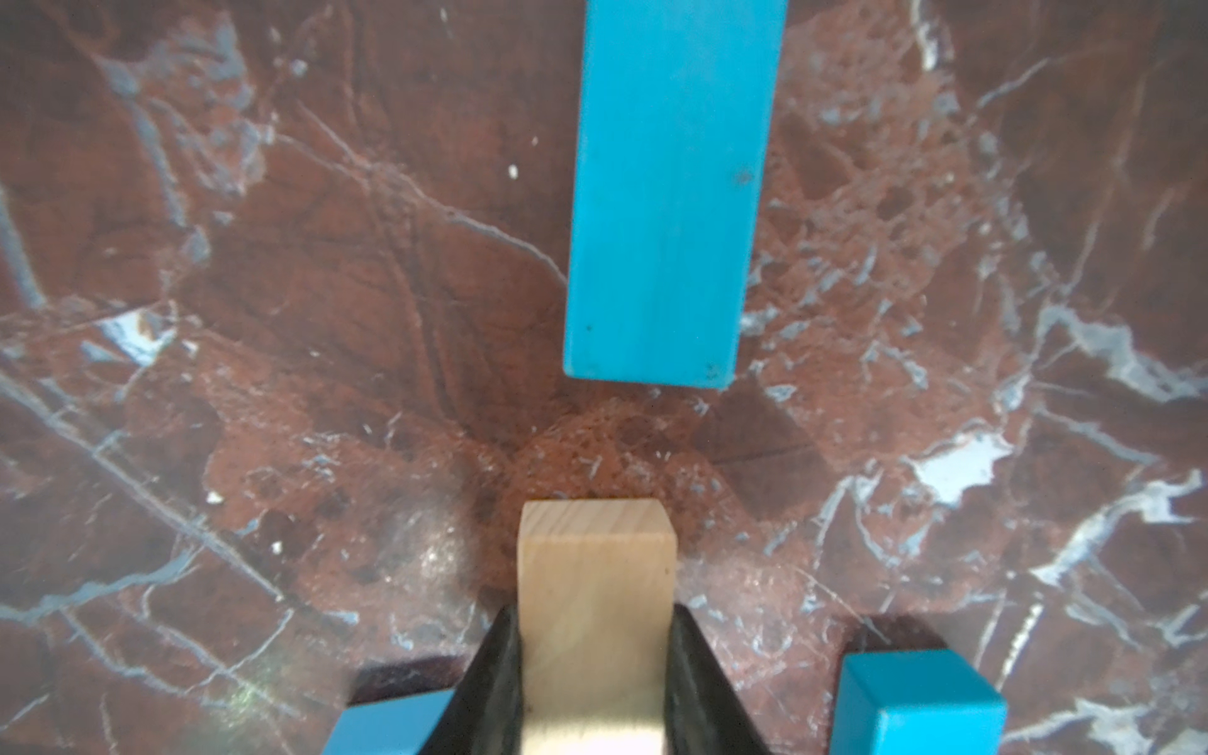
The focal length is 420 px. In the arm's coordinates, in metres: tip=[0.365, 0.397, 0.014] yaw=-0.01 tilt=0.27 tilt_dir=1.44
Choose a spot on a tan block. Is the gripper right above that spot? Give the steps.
Tan block: pixel (597, 576)
Going straight down, the gripper lands at: (595, 619)
Gap right in the picture ≈ 0.000 m
Gap up in the picture ≈ 0.019 m
Picture right, in the arm's axes = (cos(yaw), sin(yaw)) = (cos(-0.01), sin(-0.01)) = (1.000, -0.010)
Picture up, in the arm's axes = (-sin(yaw), cos(yaw)) = (0.010, 1.000)
Move = gap right × picture right + gap up × picture up = 0.000 × (1.000, -0.010) + 0.019 × (0.010, 1.000) = (0.000, 0.019) m
Goal = tip + move = (0.365, 0.397) + (0.000, 0.019) = (0.365, 0.416) m
Length of the move = √(0.000² + 0.019²) = 0.019 m
Lined up (within 0.02 m)? 0.019 < 0.02, so yes
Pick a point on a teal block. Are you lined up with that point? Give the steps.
Teal block: pixel (668, 195)
Going straight down, the gripper lands at: (595, 619)
Gap right in the picture ≈ 0.010 m
Gap up in the picture ≈ 0.082 m
Picture right, in the arm's axes = (cos(yaw), sin(yaw)) = (cos(-0.01), sin(-0.01)) = (1.000, -0.010)
Picture up, in the arm's axes = (-sin(yaw), cos(yaw)) = (0.010, 1.000)
Move = gap right × picture right + gap up × picture up = 0.010 × (1.000, -0.010) + 0.082 × (0.010, 1.000) = (0.011, 0.082) m
Goal = tip + move = (0.365, 0.397) + (0.011, 0.082) = (0.376, 0.479) m
Length of the move = √(0.011² + 0.082²) = 0.083 m
Lined up (within 0.02 m)? 0.083 ≥ 0.02, so no
